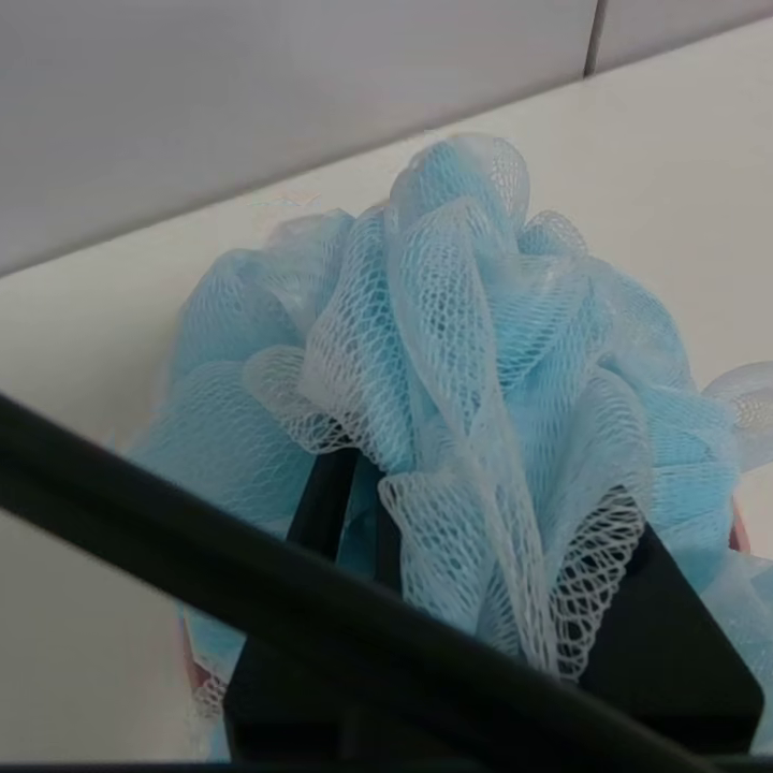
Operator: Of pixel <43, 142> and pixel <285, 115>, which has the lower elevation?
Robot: Pixel <285, 115>
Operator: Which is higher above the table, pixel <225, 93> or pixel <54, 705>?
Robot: Pixel <225, 93>
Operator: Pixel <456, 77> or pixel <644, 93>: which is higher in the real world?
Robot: Pixel <456, 77>
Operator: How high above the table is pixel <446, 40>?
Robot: 4.6 cm
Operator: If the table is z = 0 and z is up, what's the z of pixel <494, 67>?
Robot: 2.2 cm
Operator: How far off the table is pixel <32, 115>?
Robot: 8.0 cm
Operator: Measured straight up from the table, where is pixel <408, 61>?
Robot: 4.2 cm
